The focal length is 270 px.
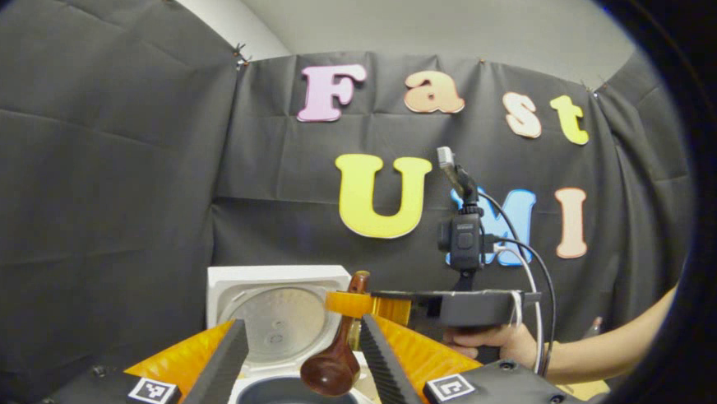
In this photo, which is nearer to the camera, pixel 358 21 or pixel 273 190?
pixel 273 190

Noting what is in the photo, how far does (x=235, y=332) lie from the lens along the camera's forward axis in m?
0.114

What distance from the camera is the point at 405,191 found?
921 mm

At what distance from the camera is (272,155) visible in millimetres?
990

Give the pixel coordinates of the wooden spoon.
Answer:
[336,360]

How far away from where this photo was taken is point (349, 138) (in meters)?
0.993

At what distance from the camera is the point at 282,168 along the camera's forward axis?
97.8 centimetres

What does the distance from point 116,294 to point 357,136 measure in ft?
3.473

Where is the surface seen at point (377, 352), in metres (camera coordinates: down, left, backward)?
(0.080, -0.013, -0.107)

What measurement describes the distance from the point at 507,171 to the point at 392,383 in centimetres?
100.1

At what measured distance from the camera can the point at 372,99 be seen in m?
1.023

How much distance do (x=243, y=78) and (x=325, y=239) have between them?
38.10 inches

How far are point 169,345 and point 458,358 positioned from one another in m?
1.034

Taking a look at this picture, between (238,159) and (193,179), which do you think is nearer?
(193,179)

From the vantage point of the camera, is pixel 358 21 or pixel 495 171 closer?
pixel 495 171

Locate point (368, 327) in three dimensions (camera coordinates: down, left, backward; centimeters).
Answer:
(7.9, -0.9, -13.1)

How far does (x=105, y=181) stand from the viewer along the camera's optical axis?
1.570ft

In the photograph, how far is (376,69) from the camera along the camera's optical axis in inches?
41.60
